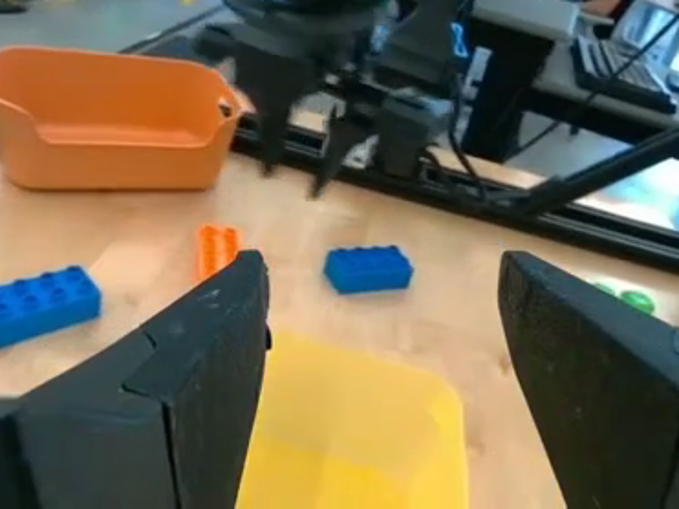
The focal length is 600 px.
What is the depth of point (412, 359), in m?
0.406
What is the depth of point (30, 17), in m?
3.666
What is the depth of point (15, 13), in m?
3.675
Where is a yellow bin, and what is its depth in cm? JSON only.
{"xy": [355, 445], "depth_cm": 31.8}
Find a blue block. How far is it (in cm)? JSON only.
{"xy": [26, 308], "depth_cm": 33.9}
